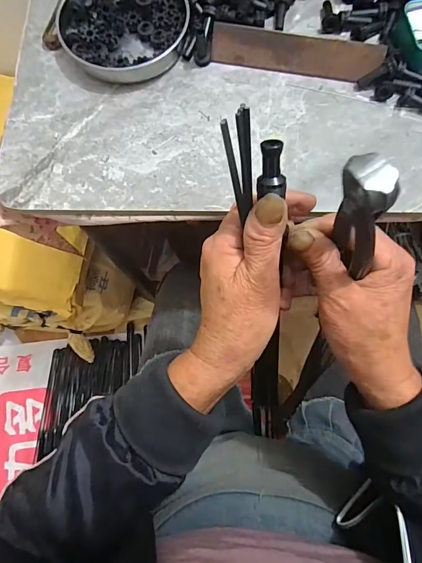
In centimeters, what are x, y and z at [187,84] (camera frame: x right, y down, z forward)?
(-2.6, -21.8, 40.1)

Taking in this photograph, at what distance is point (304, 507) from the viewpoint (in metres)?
0.32

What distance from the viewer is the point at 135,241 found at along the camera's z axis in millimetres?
692

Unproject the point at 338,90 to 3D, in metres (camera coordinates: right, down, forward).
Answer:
(0.140, -0.209, 0.394)

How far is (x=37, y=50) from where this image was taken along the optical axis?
1.388 feet

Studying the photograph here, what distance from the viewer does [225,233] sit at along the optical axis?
24.0 cm

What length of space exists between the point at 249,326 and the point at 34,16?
46.6cm

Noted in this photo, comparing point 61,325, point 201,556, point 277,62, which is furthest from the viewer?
point 61,325

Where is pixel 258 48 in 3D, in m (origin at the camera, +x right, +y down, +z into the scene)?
(0.052, -0.255, 0.395)

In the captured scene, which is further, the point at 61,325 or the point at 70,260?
the point at 61,325

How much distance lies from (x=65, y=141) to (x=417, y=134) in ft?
1.21

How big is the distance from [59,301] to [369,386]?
2.427 ft

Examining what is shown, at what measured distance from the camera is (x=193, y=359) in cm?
24.5

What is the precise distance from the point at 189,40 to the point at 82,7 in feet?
0.42

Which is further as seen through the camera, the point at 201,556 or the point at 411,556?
the point at 201,556

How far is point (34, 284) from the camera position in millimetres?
817

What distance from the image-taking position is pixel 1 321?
101.3 cm

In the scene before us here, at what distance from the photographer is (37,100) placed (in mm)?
405

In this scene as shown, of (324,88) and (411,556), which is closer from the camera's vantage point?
(411,556)

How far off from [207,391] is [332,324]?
0.09 metres

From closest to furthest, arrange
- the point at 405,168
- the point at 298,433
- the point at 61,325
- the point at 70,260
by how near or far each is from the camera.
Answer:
the point at 405,168 < the point at 298,433 < the point at 70,260 < the point at 61,325

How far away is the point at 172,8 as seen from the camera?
41.5 cm

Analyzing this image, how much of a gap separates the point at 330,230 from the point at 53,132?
1.041ft
